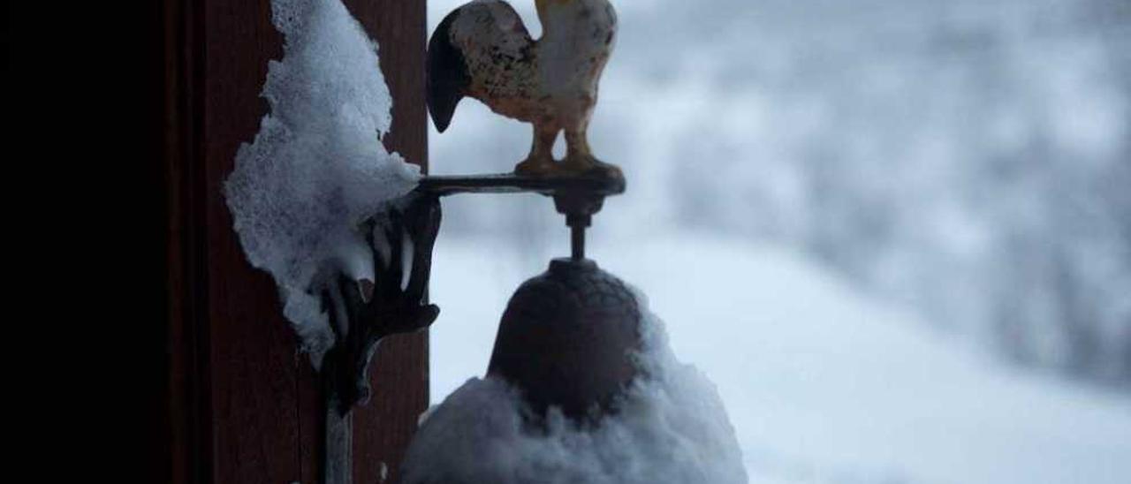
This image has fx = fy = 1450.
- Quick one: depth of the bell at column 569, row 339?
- 67.4 centimetres.
